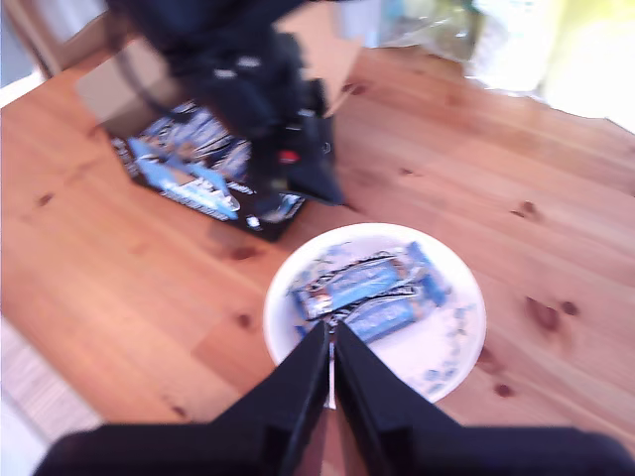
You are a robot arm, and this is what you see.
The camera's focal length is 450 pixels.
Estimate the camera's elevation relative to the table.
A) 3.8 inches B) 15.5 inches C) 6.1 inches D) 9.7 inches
B) 15.5 inches

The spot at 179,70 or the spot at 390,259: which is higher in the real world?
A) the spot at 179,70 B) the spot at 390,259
A) the spot at 179,70

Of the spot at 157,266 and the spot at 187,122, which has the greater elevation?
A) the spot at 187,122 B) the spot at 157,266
A) the spot at 187,122

